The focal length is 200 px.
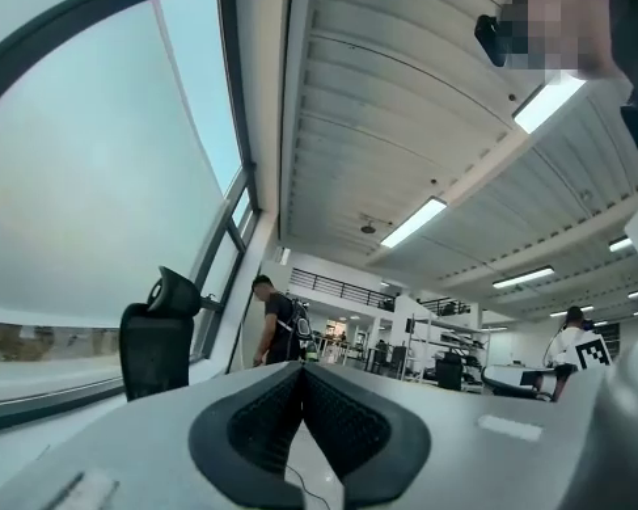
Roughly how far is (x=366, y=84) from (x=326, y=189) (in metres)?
1.40

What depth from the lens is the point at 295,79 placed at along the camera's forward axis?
1.16 meters

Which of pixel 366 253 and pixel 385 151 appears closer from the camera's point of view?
pixel 385 151

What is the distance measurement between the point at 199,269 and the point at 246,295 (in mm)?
982

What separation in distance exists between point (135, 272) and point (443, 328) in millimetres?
4774

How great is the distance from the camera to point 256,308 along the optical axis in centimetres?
228.9

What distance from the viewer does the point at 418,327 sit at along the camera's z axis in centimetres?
373.8

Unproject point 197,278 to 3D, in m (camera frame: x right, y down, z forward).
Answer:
(-0.993, 0.189, 1.426)

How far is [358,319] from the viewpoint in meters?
4.79

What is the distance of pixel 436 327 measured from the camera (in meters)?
3.63

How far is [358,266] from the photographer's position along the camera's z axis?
4081 mm

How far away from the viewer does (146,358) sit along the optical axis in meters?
0.41

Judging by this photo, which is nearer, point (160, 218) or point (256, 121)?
point (160, 218)

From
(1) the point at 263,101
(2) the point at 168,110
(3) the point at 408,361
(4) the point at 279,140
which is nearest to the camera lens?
(2) the point at 168,110

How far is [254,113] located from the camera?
4.516ft

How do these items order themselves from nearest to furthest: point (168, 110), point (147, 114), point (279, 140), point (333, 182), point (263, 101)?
point (147, 114), point (168, 110), point (263, 101), point (279, 140), point (333, 182)

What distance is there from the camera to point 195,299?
0.69 meters

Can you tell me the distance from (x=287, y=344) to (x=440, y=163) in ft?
7.32

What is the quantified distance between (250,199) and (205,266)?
128.8 centimetres

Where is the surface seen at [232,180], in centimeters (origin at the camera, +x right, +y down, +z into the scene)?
(-83.9, -74.9, 177.6)

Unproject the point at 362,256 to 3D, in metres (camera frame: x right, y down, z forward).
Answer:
(0.900, 0.024, 4.095)

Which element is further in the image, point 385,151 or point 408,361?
point 408,361

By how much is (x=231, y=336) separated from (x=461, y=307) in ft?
16.68
